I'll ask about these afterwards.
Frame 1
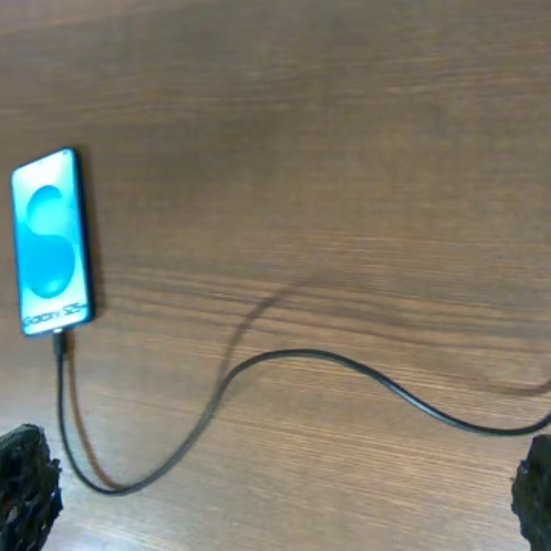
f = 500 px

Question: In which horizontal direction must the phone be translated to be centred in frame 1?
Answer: Right.

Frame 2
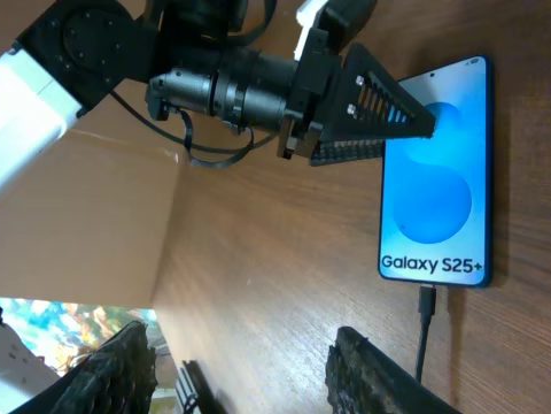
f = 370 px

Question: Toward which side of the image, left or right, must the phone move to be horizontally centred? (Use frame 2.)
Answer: Left.

